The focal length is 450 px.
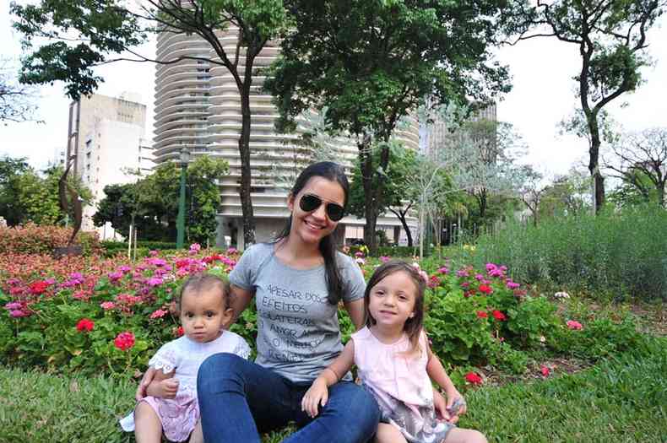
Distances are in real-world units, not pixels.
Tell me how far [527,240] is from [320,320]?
20.9 feet

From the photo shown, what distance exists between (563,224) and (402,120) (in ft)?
34.5

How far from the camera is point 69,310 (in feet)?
12.3

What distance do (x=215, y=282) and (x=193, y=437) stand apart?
0.76 meters

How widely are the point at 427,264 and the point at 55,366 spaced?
575cm

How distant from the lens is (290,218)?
2.55m

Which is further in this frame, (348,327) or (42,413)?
(348,327)

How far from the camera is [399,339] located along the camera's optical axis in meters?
2.35

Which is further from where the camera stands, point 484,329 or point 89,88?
point 89,88

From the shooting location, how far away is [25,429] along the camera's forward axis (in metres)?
2.42

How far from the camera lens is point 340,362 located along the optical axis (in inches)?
88.7

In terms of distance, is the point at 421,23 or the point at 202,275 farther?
the point at 421,23

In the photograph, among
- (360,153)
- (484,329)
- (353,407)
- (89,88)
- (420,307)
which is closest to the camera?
(353,407)

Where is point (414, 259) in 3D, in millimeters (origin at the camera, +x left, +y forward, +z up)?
(-1514, 8438, -713)

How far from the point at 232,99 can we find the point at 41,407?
55723mm

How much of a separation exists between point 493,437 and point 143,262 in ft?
14.4

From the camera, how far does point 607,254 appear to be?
23.4ft

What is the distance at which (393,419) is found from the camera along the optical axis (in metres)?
2.21

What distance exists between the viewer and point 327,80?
51.8ft

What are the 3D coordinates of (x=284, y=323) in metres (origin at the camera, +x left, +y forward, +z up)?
(0.26, 2.35, -0.53)

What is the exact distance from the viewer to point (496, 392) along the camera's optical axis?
331cm

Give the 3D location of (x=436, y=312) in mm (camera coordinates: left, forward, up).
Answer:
(-925, 4020, -816)

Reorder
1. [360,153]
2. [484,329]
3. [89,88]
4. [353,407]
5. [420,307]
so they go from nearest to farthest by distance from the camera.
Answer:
[353,407], [420,307], [484,329], [89,88], [360,153]
